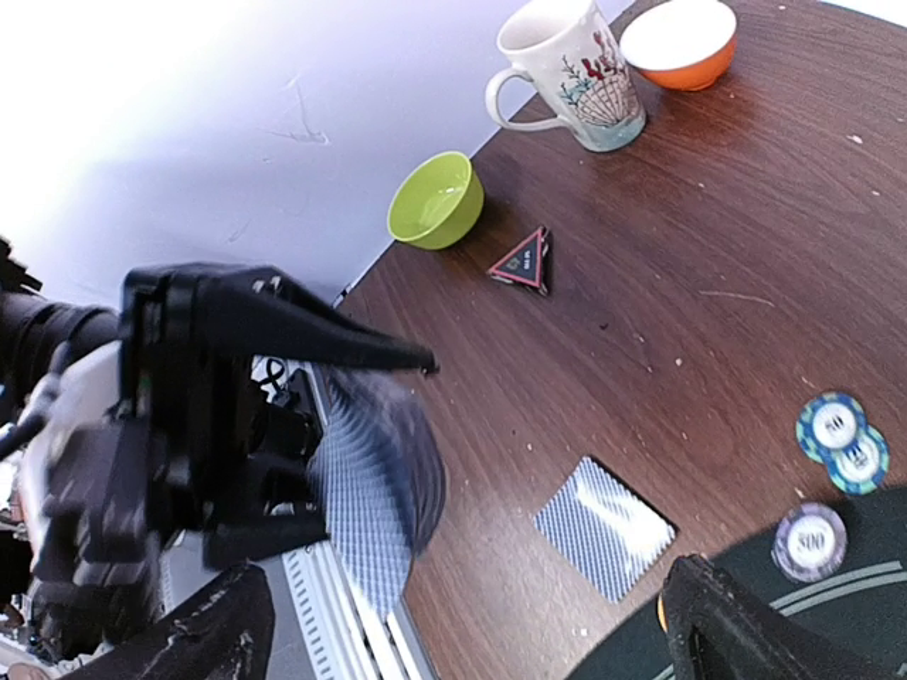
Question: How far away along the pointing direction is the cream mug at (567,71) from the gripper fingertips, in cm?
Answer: 33.3 cm

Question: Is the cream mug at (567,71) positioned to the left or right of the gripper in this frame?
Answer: right

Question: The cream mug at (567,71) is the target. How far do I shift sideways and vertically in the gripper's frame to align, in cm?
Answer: right by 8.4 cm / up by 14.7 cm

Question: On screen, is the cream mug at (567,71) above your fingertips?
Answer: yes

